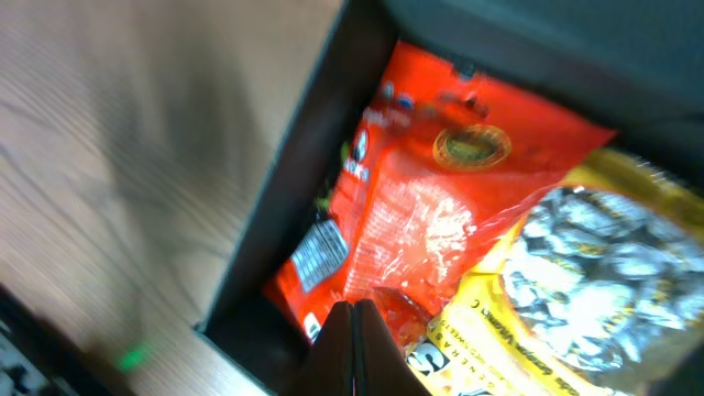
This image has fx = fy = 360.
- Along the viewing direction, how far away is the point at (545, 189)? In meters, please. Digits only.
= 0.147
- What's the depth to the point at (638, 218)? In meters, please. Digits only.
= 0.144
- Say whether the point at (47, 228) sits closer to the lens than the point at (512, 217) does.
= no
- Estimate the camera's range to the point at (524, 241). In meters, please. Digits only.
= 0.157
- Does the camera see the point at (232, 241) from a shorter distance than the point at (321, 297)?
= no
- Work out how far the point at (638, 218) is from the point at (232, 241). In meters, please. Digits only.
= 0.238
